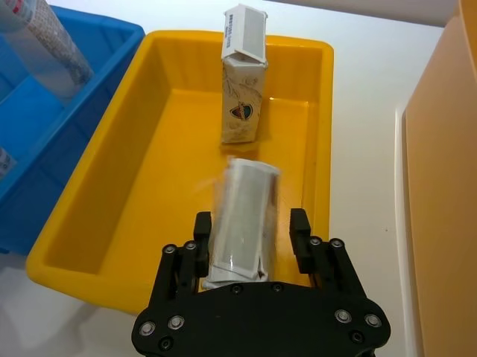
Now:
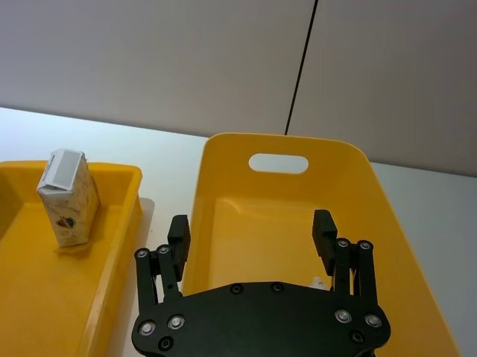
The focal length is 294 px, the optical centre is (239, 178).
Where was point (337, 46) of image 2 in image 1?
out of view
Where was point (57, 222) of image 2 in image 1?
[232, 110]
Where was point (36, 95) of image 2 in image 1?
out of view
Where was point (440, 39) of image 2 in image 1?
out of view
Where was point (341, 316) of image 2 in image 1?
on the gripper
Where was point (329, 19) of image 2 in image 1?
out of view
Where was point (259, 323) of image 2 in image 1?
on the gripper
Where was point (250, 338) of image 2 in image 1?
on the gripper
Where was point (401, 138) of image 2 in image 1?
out of view
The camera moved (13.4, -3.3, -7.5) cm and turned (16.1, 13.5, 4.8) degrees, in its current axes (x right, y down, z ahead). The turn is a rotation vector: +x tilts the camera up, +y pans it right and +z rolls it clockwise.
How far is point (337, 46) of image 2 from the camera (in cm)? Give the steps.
In image 1: out of view, so can't triangulate
Depth by eye ≈ 42.4 cm
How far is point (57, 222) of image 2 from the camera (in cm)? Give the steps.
In image 1: (232, 110)
Lens distortion: small
Without the rotation = (232, 110) rotated by (-16.1, -13.5, -4.8) degrees = (159, 197)
Shift in x = 159 - 57 = 102 px
Pixels from centre = 159 - 239 = -80 px
Depth = (focal length * move right - pixels from centre * move ahead) / shift = (294 * 13.4 - (-80) * (-7.5)) / 102 = (3939.6 - 600) / 102 = 3339.6 / 102 = 32.7 cm
